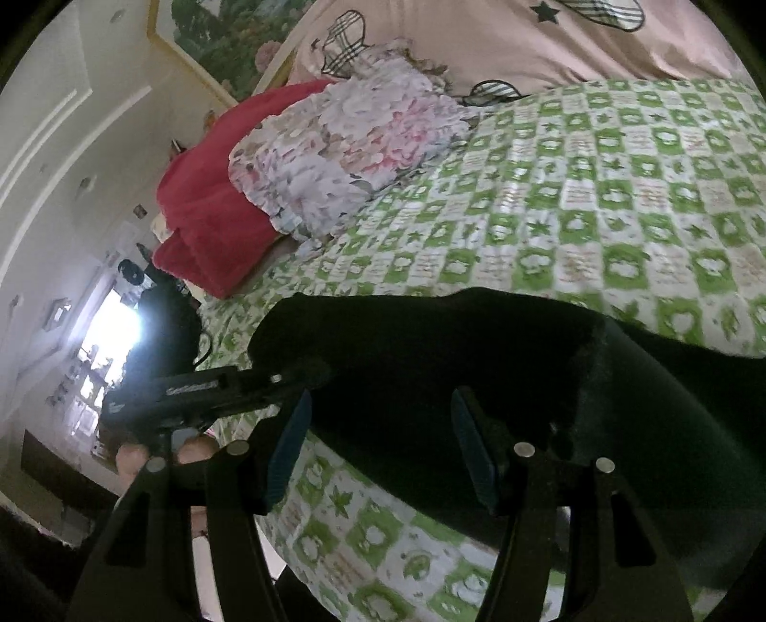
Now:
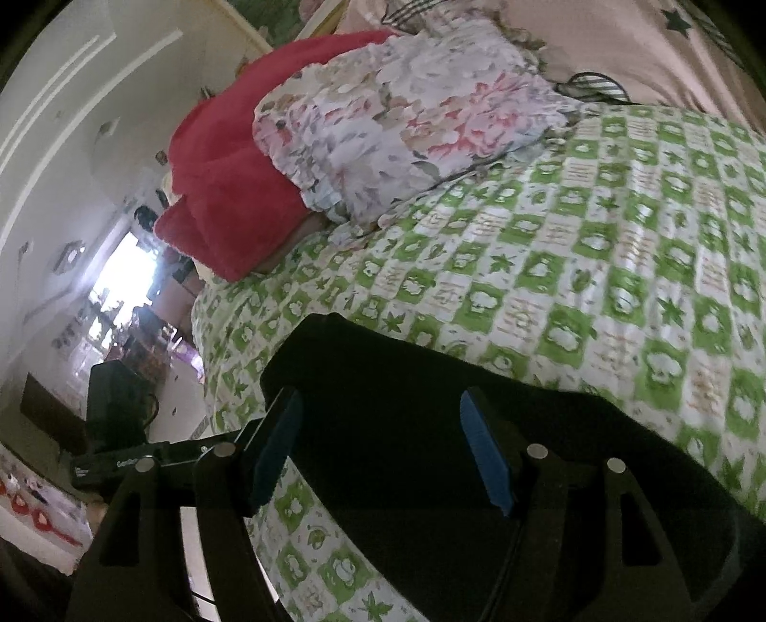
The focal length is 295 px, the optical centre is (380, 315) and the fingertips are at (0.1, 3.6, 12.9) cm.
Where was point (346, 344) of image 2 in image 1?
[305, 309]
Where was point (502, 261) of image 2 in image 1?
[415, 235]
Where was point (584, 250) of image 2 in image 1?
[472, 211]
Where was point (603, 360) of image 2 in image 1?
[486, 272]
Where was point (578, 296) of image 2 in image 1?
[466, 240]
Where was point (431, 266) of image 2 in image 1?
[368, 253]
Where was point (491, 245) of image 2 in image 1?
[409, 227]
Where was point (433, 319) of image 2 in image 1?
[369, 283]
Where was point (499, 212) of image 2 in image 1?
[415, 204]
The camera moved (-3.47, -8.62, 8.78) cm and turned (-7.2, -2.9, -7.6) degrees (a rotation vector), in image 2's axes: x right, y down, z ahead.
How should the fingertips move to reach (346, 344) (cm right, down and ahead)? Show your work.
Same point in image 1: (305, 309)
Lens distortion: small
With the camera's turn undone = (305, 309) rotated by (7.2, 2.9, 7.6) degrees = (324, 263)
Disparity in y = 263 - 344 = -81 px
Pixels from centre = 263 - 315 = -52 px
Depth = (focal length × move down - pixels from centre × move ahead) / disparity = (295 × (-8.62) - (-52) × 8.78) / (-81) = (-2542.9 - (-456.56)) / (-81) = -2086.34 / (-81) = 25.8 cm
Right of the camera = (x - centre x) × depth / focal length = (346 - 380) × 25.8 / 295 = -3.0 cm
Down from the camera = (y - centre y) × depth / focal length = (344 - 315) × 25.8 / 295 = 2.5 cm
From the fingertips = (right, down, depth) - fingertips = (-3.0, 2.5, 25.8) - (0.1, 3.6, 12.9) = (-3.1, -1.1, 12.9) cm
If I closed now, would that point be between the fingertips? no
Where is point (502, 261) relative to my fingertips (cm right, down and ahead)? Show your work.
Same point in image 1: (415, 235)
Lens distortion: small
With the camera's turn undone = (415, 235) rotated by (7.2, 2.9, 7.6) degrees = (445, 200)
Disparity in y = 200 - 261 = -61 px
Pixels from centre = 200 - 315 = -115 px
Depth = (focal length × move down - pixels from centre × move ahead) / disparity = (295 × (-8.62) - (-115) × 8.78) / (-61) = (-2542.9 - (-1009.7)) / (-61) = -1533.2 / (-61) = 25.1 cm
Right of the camera ≈ 11.2 cm
Down from the camera ≈ -4.9 cm
From the fingertips = (right, down, depth) - fingertips = (11.2, -4.9, 25.1) - (0.1, 3.6, 12.9) = (11.1, -8.5, 12.2) cm
If I closed now, would that point be between the fingertips? no
